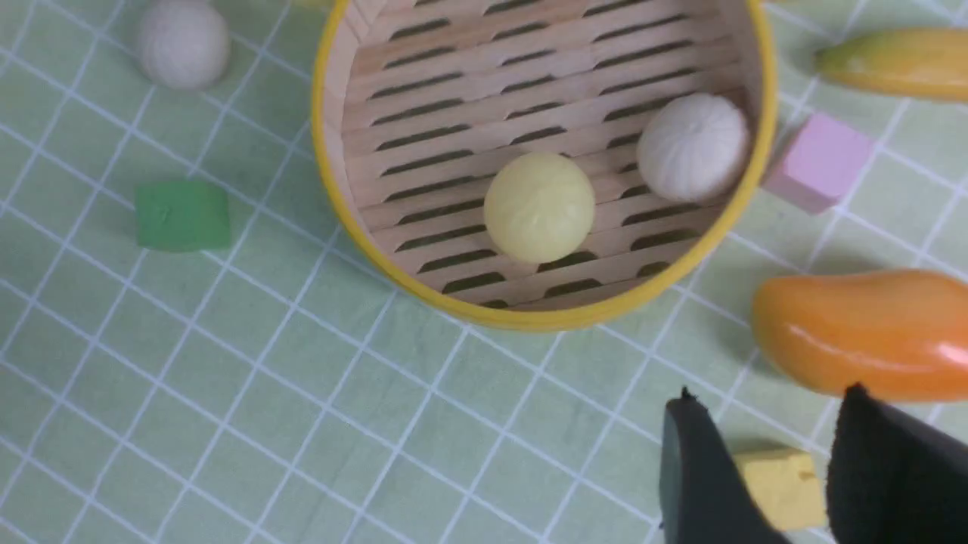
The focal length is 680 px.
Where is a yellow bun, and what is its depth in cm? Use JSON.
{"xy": [539, 202], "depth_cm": 33.7}
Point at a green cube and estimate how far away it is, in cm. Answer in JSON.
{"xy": [179, 206], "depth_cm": 39.0}
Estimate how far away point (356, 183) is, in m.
0.383
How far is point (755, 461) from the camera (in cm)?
34.3
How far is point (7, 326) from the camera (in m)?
0.436
